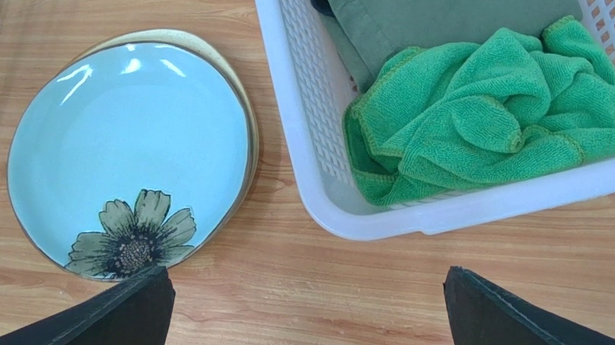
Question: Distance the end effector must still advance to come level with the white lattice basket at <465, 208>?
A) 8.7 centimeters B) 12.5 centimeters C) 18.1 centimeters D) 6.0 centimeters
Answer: A

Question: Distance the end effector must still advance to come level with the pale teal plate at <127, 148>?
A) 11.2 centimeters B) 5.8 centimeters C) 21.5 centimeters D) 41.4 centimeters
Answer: C

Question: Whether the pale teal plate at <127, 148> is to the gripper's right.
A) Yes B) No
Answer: B

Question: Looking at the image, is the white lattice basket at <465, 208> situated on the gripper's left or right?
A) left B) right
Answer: B

